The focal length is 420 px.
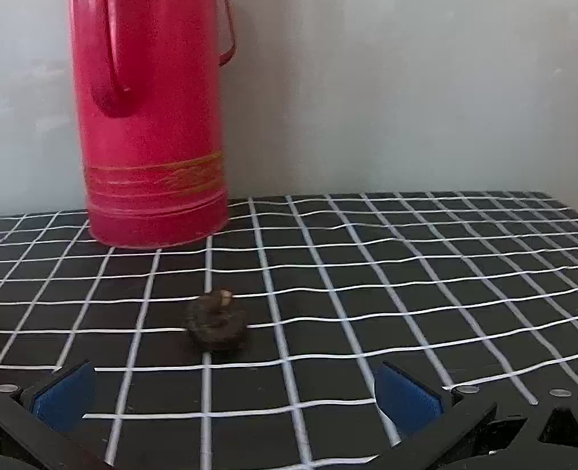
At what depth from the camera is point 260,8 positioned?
0.44 meters

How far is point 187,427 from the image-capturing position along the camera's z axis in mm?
187

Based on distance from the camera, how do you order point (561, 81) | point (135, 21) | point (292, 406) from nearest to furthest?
point (292, 406)
point (135, 21)
point (561, 81)

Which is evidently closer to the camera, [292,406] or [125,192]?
[292,406]

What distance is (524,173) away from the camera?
581mm

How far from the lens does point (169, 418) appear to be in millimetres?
191

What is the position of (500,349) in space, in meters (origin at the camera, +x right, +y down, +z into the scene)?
(0.141, 0.072, 0.248)

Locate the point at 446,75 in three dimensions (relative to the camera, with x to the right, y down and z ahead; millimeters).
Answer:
(211, -210, 509)

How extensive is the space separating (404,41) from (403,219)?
229 mm

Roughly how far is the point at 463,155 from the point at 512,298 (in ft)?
0.98

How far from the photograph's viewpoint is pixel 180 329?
0.26 meters

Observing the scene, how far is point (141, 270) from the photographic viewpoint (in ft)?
1.09

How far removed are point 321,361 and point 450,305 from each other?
11.8 cm

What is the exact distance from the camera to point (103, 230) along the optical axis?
37.3 centimetres

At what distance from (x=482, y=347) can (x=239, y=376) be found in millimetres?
157

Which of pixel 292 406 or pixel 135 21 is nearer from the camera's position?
pixel 292 406

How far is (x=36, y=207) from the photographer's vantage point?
47.3 centimetres

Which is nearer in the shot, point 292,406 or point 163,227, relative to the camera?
point 292,406

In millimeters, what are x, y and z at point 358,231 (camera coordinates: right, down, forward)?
(68, -4, 415)

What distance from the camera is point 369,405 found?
0.21 metres

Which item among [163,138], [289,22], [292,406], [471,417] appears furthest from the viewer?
[289,22]

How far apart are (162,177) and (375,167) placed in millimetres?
288

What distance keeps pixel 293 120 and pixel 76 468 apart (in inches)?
18.87
